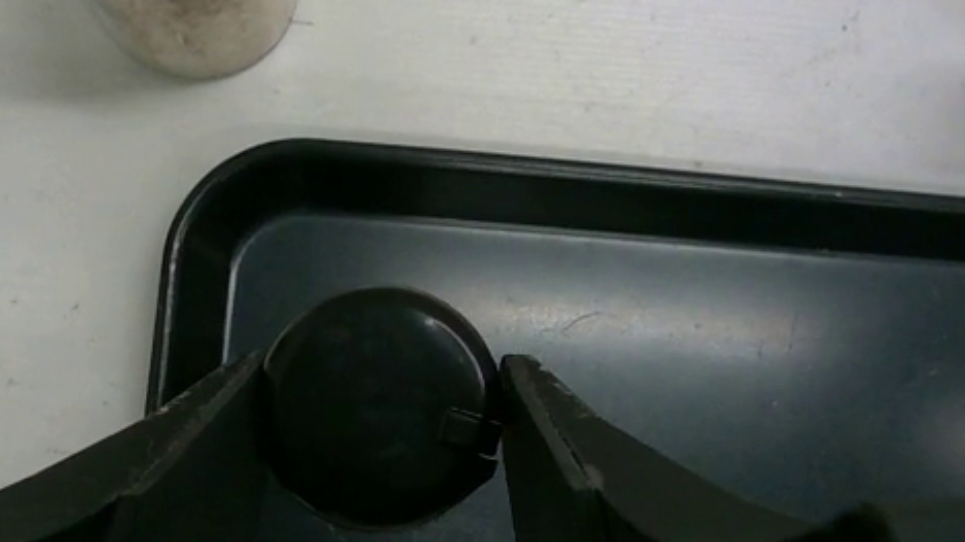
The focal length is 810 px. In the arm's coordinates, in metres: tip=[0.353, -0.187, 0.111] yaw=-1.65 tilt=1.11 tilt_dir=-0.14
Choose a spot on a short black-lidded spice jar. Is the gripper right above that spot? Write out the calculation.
Short black-lidded spice jar: pixel (365, 442)
Spot straight below the gripper: (384, 372)
Error right in the image ~ -0.004 m
Error up in the image ~ -0.013 m
Image right, in the arm's axes = (cos(yaw), sin(yaw)) = (cos(-1.65), sin(-1.65)) = (-0.079, -0.997)
Image up, in the arm's axes = (-sin(yaw), cos(yaw)) = (0.997, -0.079)
Move = error right * image right + error up * image up = -0.004 * (-0.079, -0.997) + (-0.013) * (0.997, -0.079) = (-0.013, 0.005) m
Target = tip + move = (0.353, -0.187) + (-0.013, 0.005) = (0.340, -0.182) m
Length of the move = sqrt((-0.013)**2 + 0.005**2) = 0.014 m
Lined up (within 0.02 m)? 0.014 < 0.02, so yes
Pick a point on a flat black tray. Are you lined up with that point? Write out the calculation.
Flat black tray: pixel (755, 314)
Spot straight below the gripper: (384, 372)
Error right in the image ~ 0.129 m
Error up in the image ~ 0.030 m
Image right, in the arm's axes = (cos(yaw), sin(yaw)) = (cos(-1.65), sin(-1.65)) = (-0.079, -0.997)
Image up, in the arm's axes = (-sin(yaw), cos(yaw)) = (0.997, -0.079)
Move = error right * image right + error up * image up = 0.129 * (-0.079, -0.997) + 0.030 * (0.997, -0.079) = (0.020, -0.131) m
Target = tip + move = (0.353, -0.187) + (0.020, -0.131) = (0.373, -0.318) m
Length of the move = sqrt(0.020**2 + (-0.131)**2) = 0.133 m
Lined up (within 0.02 m)? 0.133 >= 0.02, so no
